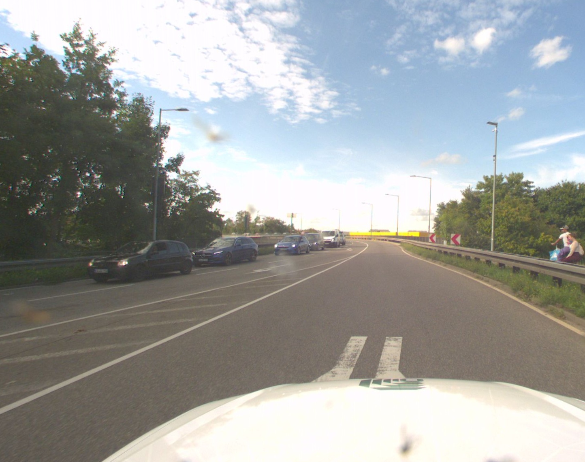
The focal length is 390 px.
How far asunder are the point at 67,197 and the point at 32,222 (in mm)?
2924

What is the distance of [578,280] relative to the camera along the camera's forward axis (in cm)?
637

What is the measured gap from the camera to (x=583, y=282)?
624 cm

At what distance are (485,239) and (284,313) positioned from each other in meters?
29.6

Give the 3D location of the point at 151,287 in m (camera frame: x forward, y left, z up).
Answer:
(12.92, 3.91, -1.64)

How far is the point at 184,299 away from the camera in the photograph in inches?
402

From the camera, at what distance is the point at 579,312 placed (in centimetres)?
560

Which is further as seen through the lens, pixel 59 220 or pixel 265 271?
pixel 59 220

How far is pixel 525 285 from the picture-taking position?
7.90 metres

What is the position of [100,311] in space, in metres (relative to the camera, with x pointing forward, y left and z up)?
(9.13, 3.70, -1.60)

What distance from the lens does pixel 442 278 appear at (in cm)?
1186

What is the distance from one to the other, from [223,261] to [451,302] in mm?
14592

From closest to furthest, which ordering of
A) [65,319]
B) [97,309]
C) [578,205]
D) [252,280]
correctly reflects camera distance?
[65,319] → [97,309] → [252,280] → [578,205]

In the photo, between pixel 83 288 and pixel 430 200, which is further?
pixel 430 200

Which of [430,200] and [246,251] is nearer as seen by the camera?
[246,251]

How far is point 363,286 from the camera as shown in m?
11.0

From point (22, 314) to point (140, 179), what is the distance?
13.3 metres

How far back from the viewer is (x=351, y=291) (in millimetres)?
9965

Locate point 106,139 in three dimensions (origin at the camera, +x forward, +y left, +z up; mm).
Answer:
(18240, 7179, 3696)

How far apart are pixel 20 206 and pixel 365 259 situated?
17379 mm

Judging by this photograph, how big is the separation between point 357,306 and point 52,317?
5829mm

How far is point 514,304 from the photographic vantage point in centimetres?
729

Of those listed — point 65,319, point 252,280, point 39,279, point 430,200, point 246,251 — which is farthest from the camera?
point 430,200
